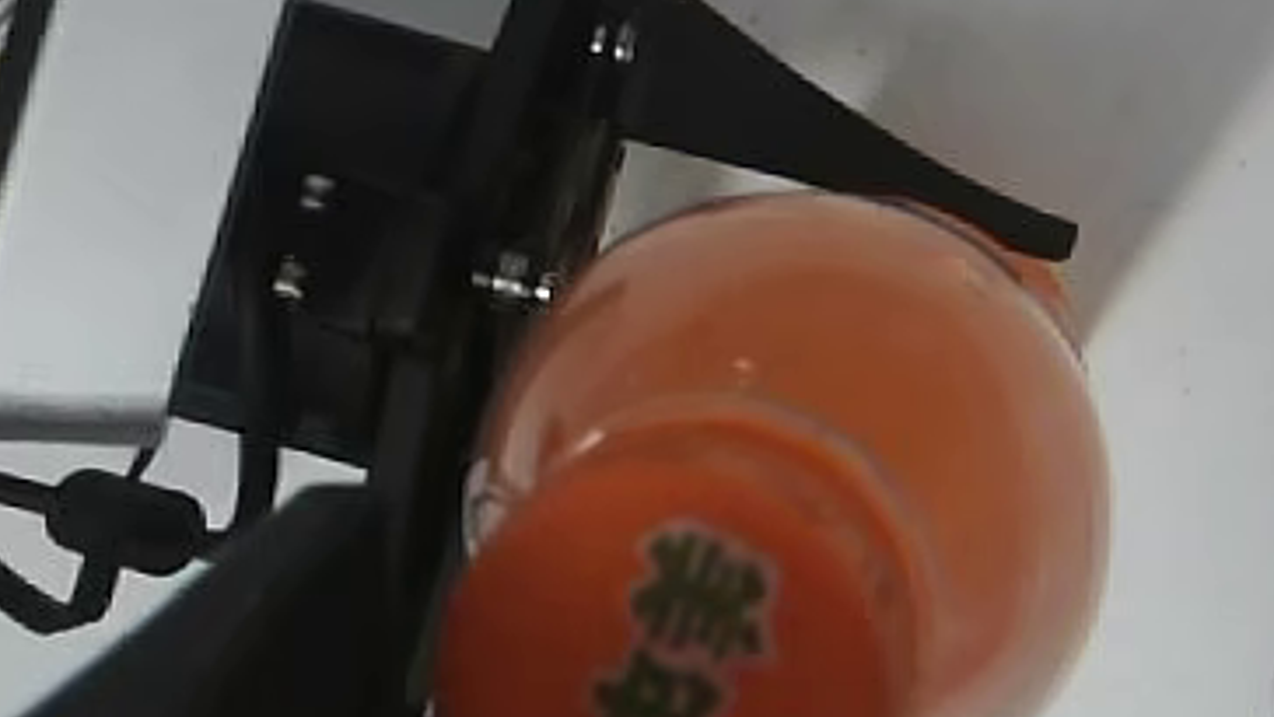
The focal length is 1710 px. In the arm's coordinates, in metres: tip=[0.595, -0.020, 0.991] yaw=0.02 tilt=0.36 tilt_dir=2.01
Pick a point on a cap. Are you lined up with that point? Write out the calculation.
Cap: pixel (673, 676)
Where the gripper would land: (846, 611)
Offset right in the image ≈ -0.008 m
Offset up in the image ≈ 0.002 m
Image right, in the arm's axes = (cos(yaw), sin(yaw)) = (cos(0.02), sin(0.02)) = (1.000, 0.020)
Image up, in the arm's axes = (-sin(yaw), cos(yaw)) = (-0.020, 1.000)
Move = offset right × image right + offset up × image up = -0.008 × (1.000, 0.020) + 0.002 × (-0.020, 1.000) = (-0.008, 0.002) m
Goal = tip + move = (0.595, -0.020) + (-0.008, 0.002) = (0.587, -0.018) m
Length of the move = √((-0.008)² + 0.002²) = 0.008 m
Lined up (within 0.02 m)? 0.008 < 0.02, so yes
